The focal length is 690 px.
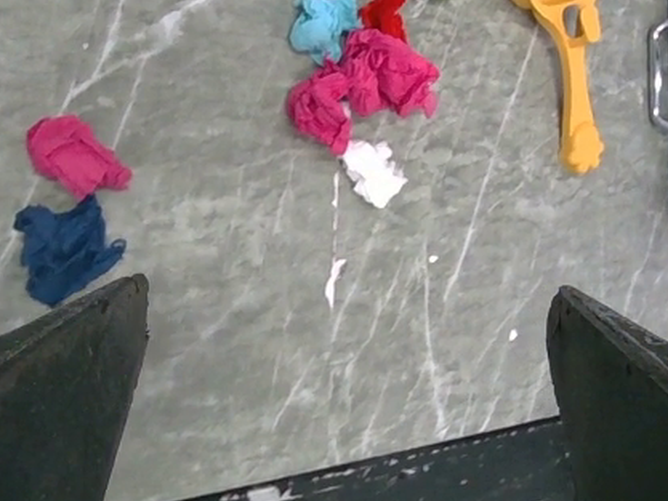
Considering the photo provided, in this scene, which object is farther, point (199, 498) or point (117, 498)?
point (199, 498)

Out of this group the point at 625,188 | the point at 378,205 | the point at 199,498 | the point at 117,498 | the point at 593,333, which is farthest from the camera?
the point at 625,188

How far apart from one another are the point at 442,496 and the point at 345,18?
1.125 ft

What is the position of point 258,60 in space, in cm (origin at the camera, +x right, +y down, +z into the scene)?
(-4.4, -11.2, 40.4)

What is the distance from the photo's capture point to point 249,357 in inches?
16.36

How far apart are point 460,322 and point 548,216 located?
0.409 feet

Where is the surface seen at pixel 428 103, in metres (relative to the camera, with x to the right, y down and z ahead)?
(0.062, -0.097, 0.447)

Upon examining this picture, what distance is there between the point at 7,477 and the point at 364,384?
376mm

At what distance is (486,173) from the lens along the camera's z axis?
1.684 ft

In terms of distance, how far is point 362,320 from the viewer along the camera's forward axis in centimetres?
45.9

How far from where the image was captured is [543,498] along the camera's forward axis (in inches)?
22.48

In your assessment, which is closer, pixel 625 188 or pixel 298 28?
pixel 298 28

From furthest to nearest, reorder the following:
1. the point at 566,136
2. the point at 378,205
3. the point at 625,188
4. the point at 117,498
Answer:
1. the point at 625,188
2. the point at 566,136
3. the point at 378,205
4. the point at 117,498

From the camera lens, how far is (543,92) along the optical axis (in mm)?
544

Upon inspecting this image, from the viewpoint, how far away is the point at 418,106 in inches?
17.55

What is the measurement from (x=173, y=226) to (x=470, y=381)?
25.9 cm

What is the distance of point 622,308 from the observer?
62.3 centimetres

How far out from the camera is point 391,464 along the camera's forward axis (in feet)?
1.58

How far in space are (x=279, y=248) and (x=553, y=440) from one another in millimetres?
310

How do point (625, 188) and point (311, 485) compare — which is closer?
point (311, 485)

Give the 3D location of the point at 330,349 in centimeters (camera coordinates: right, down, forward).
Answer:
(-0.1, 6.3, 44.7)

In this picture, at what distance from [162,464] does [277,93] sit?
0.22 metres

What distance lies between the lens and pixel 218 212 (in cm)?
39.8
